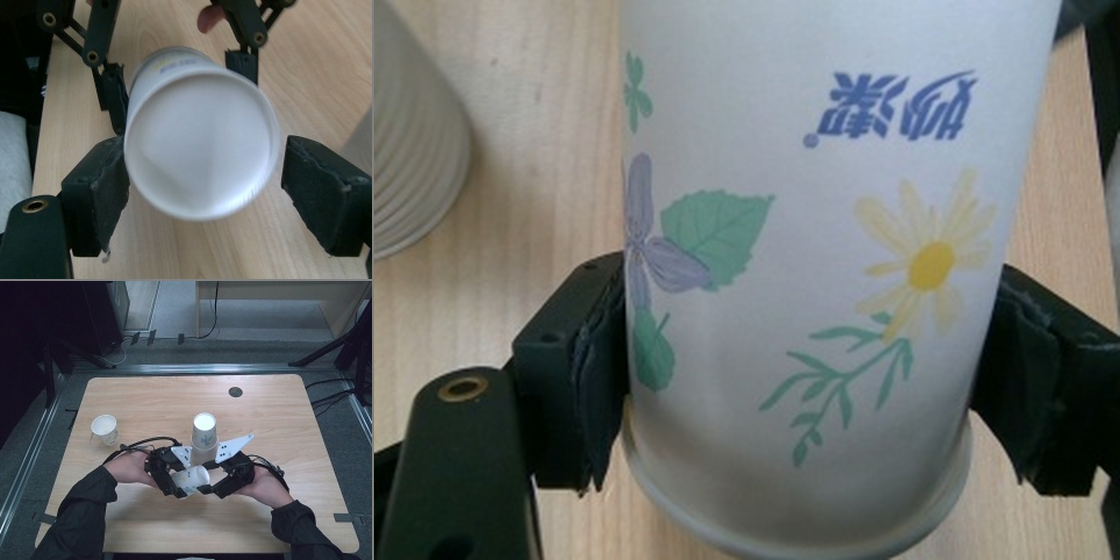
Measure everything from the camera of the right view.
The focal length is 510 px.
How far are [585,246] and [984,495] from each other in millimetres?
155

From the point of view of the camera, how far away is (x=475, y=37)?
160 mm

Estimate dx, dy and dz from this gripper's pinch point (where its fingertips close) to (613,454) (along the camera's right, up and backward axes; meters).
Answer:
(-0.048, -0.044, -0.035)

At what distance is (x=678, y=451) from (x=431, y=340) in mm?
109

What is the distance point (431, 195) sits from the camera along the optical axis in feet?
0.457

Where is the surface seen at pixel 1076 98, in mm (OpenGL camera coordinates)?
(129, 71, -198)

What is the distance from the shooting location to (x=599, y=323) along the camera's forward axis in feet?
0.259

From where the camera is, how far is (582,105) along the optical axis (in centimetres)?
16.3

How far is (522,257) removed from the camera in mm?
154

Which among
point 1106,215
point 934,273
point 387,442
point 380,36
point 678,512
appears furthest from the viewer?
point 1106,215

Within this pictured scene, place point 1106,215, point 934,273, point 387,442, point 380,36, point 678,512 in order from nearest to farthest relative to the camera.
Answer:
1. point 934,273
2. point 678,512
3. point 380,36
4. point 387,442
5. point 1106,215

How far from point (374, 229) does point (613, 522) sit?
0.342 feet

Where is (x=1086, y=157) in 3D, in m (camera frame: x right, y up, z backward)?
(0.131, 0.047, -0.195)

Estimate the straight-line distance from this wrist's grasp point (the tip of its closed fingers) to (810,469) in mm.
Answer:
49

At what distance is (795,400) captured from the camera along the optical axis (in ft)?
0.208

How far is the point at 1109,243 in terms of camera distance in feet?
0.632

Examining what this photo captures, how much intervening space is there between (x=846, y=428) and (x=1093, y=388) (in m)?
0.032

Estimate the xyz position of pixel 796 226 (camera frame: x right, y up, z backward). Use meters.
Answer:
(0.005, 0.006, -0.054)

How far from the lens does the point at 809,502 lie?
0.071 meters

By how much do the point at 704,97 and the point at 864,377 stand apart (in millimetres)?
37

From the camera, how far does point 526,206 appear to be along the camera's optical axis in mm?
156

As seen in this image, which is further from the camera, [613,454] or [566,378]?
[613,454]

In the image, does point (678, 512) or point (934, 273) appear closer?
point (934, 273)

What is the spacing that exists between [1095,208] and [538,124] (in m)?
0.203

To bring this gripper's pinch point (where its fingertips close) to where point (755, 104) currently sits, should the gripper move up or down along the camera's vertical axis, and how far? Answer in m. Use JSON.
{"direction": "up", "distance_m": 0.025}

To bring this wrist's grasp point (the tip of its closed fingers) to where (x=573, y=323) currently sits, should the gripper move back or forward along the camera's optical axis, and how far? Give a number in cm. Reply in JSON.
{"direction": "back", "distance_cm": 3.9}

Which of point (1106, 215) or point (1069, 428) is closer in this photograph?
point (1069, 428)
